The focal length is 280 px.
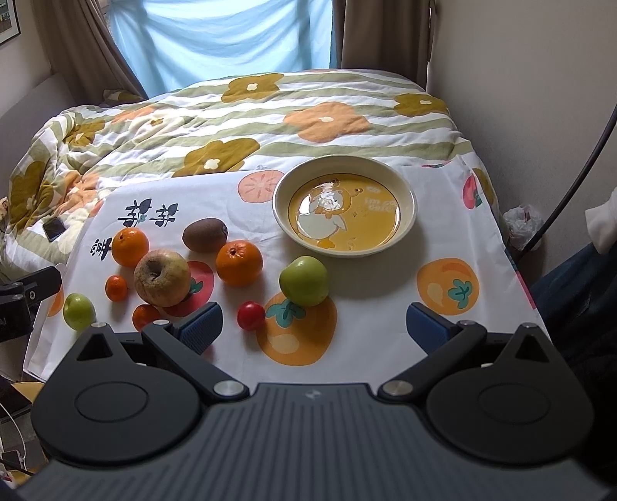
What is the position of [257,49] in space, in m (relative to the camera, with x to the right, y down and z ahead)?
(-0.309, -1.079, 1.380)

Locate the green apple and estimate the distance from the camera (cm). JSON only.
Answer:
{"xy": [304, 280], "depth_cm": 30.6}

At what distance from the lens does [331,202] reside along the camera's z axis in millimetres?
428

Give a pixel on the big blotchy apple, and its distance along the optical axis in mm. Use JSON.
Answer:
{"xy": [162, 278], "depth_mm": 297}

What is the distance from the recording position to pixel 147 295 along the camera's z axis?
291mm

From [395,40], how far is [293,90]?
69.5 centimetres

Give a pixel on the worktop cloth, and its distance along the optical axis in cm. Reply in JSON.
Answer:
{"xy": [386, 278], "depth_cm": 35.1}

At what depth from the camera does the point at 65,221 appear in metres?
0.728

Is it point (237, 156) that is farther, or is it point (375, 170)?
point (237, 156)

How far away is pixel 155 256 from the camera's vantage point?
30.7 cm

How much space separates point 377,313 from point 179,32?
5.775ft

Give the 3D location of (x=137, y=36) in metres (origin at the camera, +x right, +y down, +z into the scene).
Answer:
(-1.033, -1.194, 1.154)

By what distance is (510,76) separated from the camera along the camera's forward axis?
2.273ft

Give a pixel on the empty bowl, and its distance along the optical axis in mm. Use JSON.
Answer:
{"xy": [284, 216], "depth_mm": 395}

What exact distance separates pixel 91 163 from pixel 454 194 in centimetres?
127.5

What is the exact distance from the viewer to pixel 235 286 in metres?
0.352

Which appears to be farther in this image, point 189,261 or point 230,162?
point 230,162

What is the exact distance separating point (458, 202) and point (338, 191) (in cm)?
20.0

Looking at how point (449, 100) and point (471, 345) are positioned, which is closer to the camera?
point (471, 345)

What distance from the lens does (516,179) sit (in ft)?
2.637

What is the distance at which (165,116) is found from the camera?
41.58 inches
